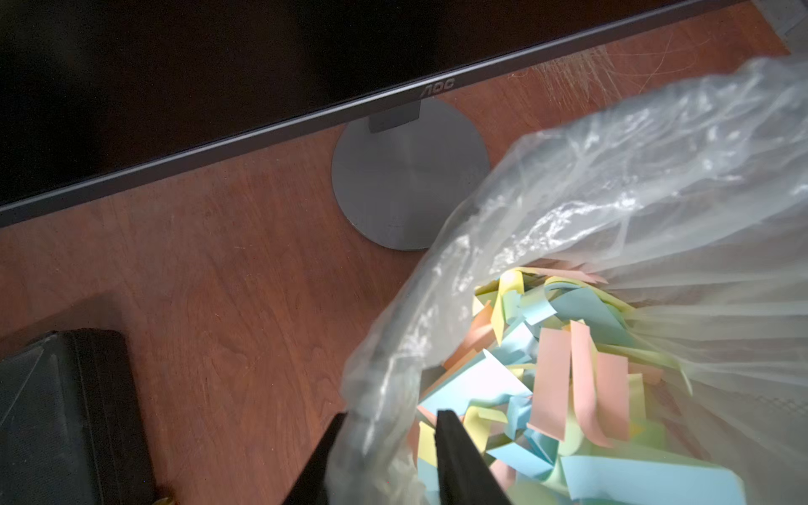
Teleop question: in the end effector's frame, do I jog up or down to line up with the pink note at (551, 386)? down
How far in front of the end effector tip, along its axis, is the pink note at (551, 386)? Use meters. 0.055
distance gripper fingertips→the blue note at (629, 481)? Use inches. 6.3
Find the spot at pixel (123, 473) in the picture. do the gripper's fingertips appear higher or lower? higher
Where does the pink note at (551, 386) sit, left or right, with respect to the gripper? right
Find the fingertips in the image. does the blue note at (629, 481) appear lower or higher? lower
